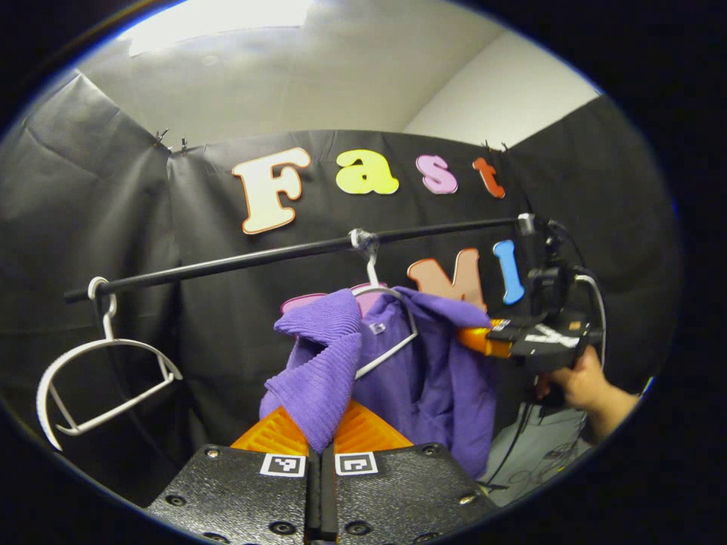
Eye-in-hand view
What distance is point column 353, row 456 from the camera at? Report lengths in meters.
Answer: 0.065 m
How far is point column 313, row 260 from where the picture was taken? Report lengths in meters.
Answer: 0.701 m
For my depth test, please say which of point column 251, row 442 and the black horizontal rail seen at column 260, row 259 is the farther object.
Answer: the black horizontal rail seen at column 260, row 259
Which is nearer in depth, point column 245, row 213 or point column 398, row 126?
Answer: point column 245, row 213
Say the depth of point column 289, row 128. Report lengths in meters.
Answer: 1.617 m
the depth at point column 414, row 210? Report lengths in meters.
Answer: 0.842 m
